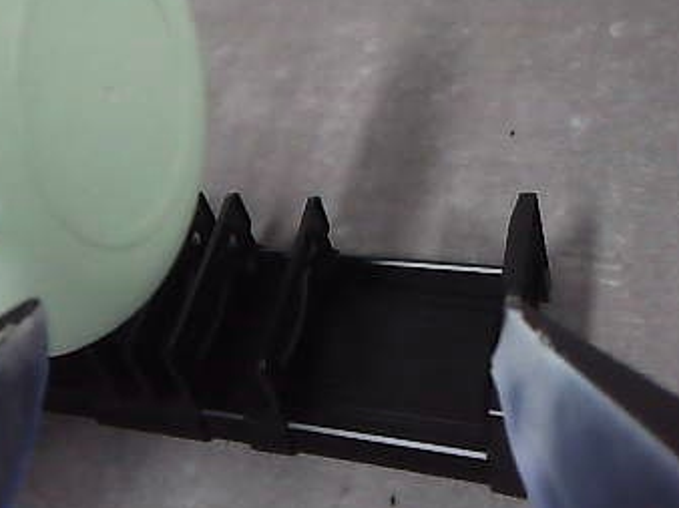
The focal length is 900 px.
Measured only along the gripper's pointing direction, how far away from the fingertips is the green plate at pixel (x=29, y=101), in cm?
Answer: About 20.4 cm
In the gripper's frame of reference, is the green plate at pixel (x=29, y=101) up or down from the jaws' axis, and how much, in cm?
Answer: 3.3 cm down
